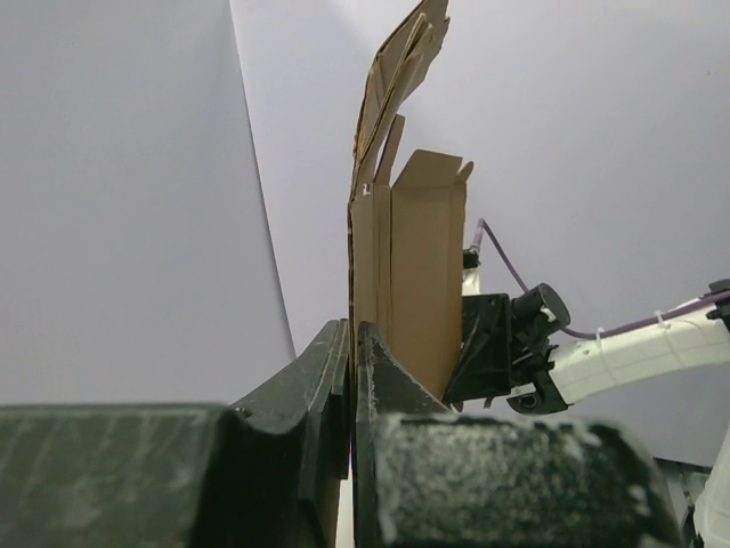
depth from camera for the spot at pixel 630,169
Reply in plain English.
The camera is 67.7cm from the spot at pixel 630,169.
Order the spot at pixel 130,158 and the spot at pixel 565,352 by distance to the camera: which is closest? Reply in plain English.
The spot at pixel 565,352 is nearer the lens.
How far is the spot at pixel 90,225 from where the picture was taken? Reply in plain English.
63.4cm from the camera.
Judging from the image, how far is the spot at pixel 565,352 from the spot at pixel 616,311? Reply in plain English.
Best guess: 32.4cm.
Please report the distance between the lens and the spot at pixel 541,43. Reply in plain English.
About 67.5cm.
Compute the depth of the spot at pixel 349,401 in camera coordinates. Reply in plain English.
That's 11.0cm.
